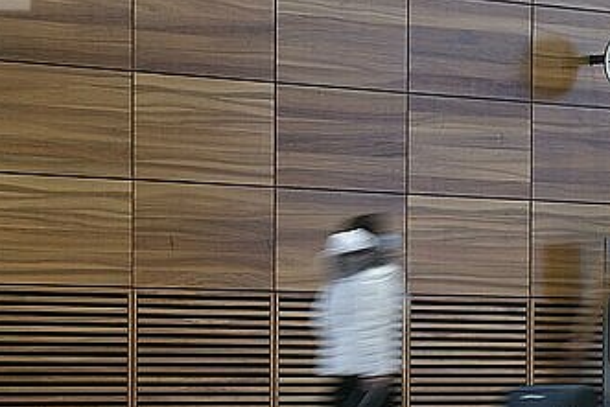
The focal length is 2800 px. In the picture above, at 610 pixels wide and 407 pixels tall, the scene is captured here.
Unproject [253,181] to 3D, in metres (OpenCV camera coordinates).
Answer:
(-0.34, -0.15, 18.58)

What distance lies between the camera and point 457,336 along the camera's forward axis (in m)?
19.7

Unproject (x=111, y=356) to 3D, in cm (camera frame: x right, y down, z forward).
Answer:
(-125, 98, 1802)

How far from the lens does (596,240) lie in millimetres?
20310

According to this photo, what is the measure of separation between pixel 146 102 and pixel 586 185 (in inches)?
152

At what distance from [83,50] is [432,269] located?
3.24 m

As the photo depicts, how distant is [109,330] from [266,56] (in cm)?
214

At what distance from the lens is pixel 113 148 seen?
58.7 feet

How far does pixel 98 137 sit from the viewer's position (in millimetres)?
17836

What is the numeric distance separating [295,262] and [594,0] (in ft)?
10.5

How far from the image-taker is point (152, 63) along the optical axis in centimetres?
1800

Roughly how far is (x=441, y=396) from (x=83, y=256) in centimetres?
322

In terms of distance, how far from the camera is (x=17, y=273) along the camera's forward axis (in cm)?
1751

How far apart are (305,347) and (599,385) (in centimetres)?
241

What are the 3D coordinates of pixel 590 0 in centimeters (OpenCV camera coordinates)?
(207, -147, 2029)

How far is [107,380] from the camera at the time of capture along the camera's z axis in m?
18.0

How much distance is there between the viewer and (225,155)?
1843 centimetres

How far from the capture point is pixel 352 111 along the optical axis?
62.5ft
